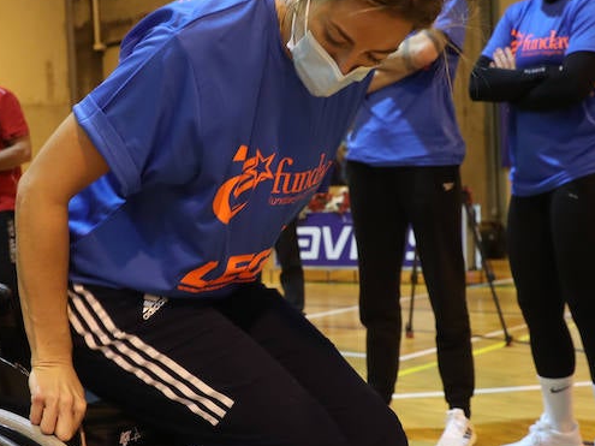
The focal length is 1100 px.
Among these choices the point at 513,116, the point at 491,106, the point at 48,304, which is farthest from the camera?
the point at 491,106

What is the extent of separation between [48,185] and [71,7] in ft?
40.5

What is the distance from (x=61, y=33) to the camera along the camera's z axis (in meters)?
13.1

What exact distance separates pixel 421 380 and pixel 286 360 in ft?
10.4

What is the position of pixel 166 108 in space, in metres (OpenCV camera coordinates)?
(-0.17, -0.14, 1.40)

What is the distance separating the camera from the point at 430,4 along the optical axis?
4.60ft

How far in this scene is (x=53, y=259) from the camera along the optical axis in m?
1.38

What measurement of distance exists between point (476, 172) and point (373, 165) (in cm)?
736

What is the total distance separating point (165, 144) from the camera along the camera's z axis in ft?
4.64

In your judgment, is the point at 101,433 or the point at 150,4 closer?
the point at 101,433

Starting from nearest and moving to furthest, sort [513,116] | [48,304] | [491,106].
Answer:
[48,304] → [513,116] → [491,106]

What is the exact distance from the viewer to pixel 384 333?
3.30m

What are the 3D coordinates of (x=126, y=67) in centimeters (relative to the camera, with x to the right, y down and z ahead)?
(-22, -20, 141)

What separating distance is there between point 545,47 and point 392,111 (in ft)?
1.50

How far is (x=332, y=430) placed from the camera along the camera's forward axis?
1.44 meters

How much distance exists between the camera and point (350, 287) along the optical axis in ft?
28.5

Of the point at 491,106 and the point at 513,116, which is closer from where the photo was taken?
the point at 513,116

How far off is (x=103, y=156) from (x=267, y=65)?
255mm

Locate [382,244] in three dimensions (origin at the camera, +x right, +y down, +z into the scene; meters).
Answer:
(0.25, 0.07, 3.25)

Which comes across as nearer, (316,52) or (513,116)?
(316,52)

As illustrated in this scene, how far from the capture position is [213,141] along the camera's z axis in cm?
142

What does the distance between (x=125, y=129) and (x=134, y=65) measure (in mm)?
84

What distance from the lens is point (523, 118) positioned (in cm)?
309
